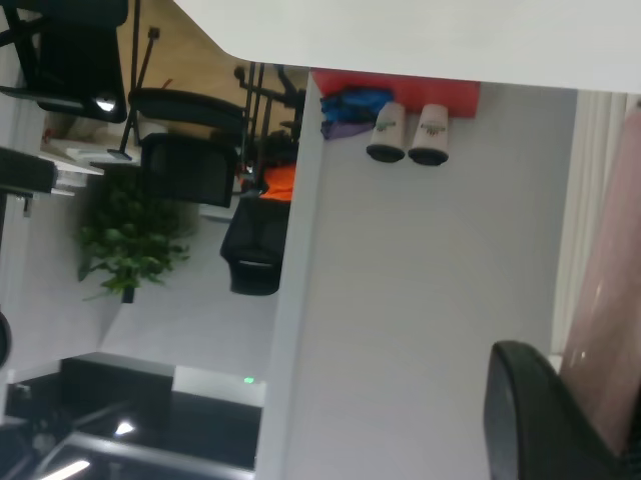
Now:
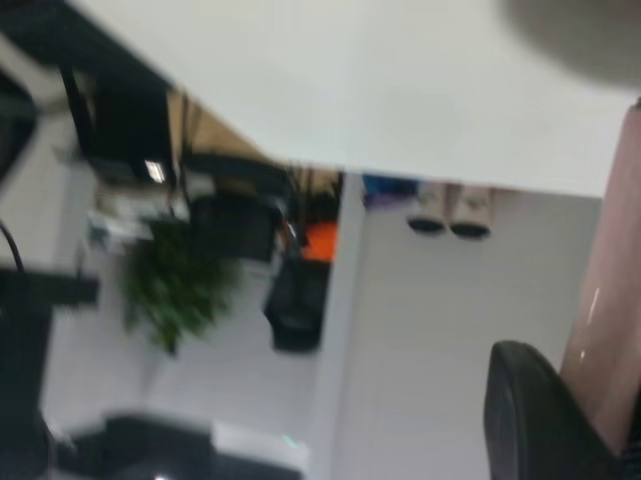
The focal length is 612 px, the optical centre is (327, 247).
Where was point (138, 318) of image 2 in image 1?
[92, 266]
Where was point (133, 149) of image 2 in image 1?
[81, 82]
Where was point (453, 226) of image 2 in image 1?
[411, 153]
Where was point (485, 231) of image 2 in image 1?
[443, 156]
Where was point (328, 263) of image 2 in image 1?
[286, 204]
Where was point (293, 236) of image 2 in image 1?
[251, 176]
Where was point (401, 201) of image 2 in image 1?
[360, 131]
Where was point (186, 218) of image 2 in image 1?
[137, 160]
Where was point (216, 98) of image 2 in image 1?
out of view
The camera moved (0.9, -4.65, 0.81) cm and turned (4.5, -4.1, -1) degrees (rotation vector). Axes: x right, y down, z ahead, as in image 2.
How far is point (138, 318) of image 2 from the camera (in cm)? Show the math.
Same point in image 1: (92, 266)
Lens distortion: small
Corrected for the turn = (92, 266) rotated by (-4.5, 4.1, 1) degrees = (139, 310)
Parallax in y = 310 − 318 = -8 px, too small to triangulate
Depth ≈ 379.0 cm
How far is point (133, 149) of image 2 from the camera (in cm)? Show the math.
Same point in image 1: (81, 82)
Lens distortion: small
Corrected for the turn = (81, 82) rotated by (-4.5, 4.1, 1) degrees = (137, 132)
Parallax in y = 132 − 149 = -17 px
Pixels from centre = 132 − 247 = -115 px
Depth = (focal length × move down − pixels from centre × move ahead) ÷ parallax = (612 × (-4.65) − (-115) × 0.81) ÷ (-17) = (-2845.8 − (-93.15)) ÷ (-17) = -2752.65 ÷ (-17) = 161.9 cm
